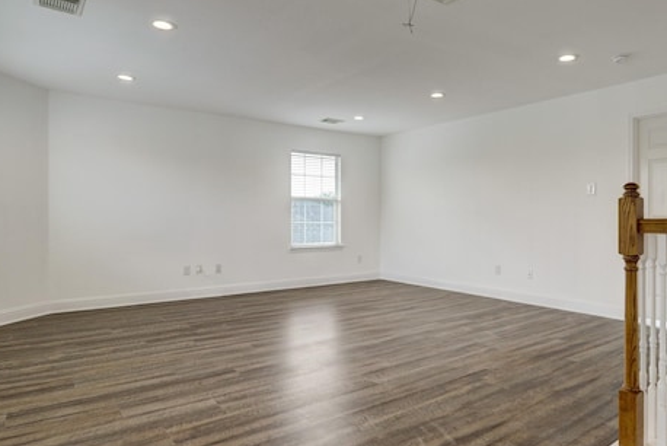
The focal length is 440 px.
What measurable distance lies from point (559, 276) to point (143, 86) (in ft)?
16.7

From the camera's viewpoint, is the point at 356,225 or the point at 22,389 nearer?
the point at 22,389

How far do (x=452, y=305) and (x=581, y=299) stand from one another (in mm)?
1445

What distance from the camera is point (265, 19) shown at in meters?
3.14

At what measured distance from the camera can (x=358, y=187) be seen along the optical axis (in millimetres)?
7496

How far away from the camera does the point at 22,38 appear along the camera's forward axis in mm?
3703

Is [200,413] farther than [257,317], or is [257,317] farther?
[257,317]

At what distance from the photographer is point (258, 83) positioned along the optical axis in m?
4.68

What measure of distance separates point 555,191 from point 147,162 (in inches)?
196

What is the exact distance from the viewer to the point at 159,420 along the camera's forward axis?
2.49 metres

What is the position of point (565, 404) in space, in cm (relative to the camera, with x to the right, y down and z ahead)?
(134, 104, 246)

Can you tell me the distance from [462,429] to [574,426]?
590 millimetres

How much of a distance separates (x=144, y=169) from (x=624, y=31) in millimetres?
5243

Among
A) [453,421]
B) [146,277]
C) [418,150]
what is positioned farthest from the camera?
[418,150]

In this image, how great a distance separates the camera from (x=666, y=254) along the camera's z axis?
75.8 inches

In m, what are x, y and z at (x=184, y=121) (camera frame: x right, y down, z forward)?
(-1.92, -1.32, 5.97)

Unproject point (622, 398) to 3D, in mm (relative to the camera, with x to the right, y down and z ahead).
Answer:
(1329, 806, 1937)

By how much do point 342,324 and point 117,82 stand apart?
3.39 metres

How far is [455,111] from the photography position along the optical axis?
5.71 m

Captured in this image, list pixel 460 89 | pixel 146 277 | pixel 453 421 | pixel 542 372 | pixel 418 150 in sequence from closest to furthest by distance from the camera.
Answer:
pixel 453 421, pixel 542 372, pixel 460 89, pixel 146 277, pixel 418 150

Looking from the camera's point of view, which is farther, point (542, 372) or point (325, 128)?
point (325, 128)

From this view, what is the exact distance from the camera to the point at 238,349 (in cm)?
374

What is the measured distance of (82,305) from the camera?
5375mm
